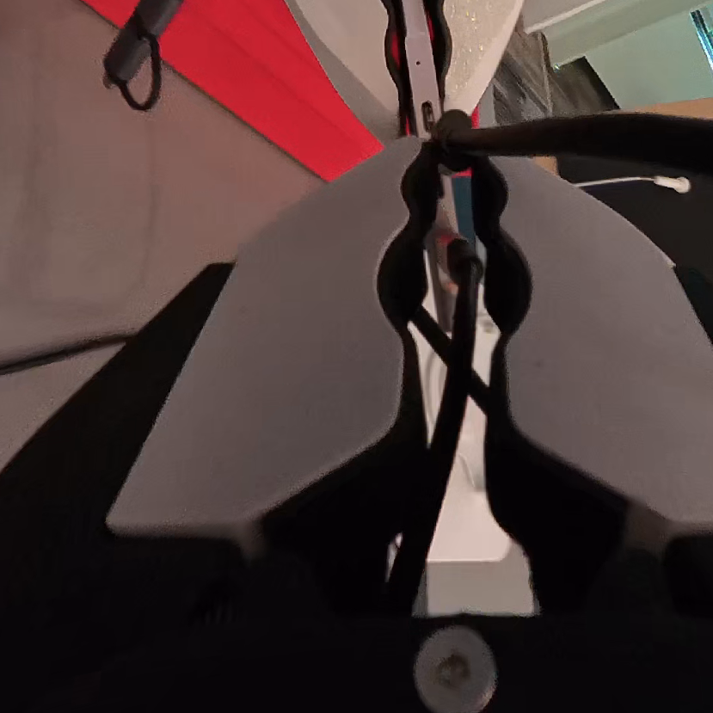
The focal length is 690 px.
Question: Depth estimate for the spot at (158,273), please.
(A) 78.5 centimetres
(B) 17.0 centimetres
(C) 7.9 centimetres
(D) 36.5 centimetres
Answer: D

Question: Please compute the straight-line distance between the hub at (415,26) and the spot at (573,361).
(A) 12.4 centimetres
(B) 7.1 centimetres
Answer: A

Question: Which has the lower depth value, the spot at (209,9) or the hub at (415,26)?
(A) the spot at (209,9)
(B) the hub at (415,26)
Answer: B

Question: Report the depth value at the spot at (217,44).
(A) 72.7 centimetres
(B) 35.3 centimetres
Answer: B

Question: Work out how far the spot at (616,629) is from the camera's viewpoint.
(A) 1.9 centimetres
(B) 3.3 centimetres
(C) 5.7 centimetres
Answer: C

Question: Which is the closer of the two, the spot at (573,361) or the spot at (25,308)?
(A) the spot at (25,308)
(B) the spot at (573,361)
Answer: B

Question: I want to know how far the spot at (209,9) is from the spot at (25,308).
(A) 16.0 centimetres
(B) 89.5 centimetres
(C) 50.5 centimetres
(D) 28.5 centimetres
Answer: A

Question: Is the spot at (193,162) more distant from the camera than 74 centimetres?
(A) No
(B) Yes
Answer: A

